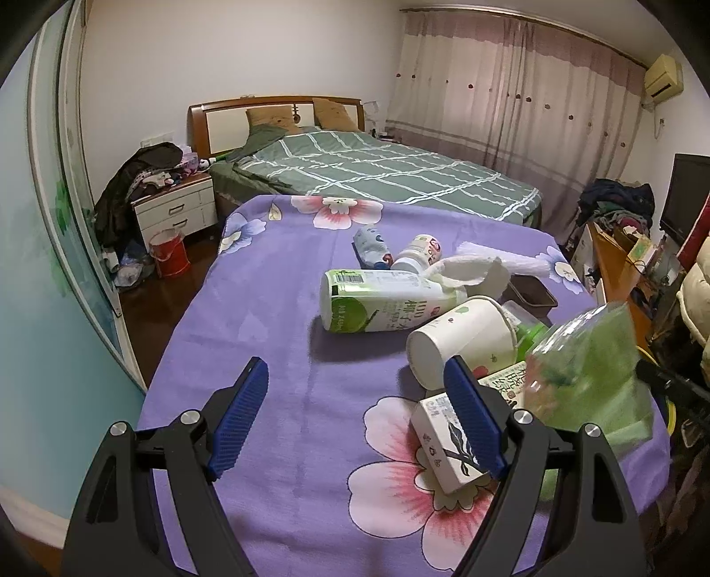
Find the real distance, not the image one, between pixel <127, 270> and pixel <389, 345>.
roughly 70.9 in
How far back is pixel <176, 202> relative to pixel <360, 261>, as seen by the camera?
roughly 41.4 in
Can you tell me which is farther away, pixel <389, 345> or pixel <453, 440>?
pixel <389, 345>
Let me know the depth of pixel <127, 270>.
roughly 50.9 in
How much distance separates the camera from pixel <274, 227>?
roughly 17.0 in
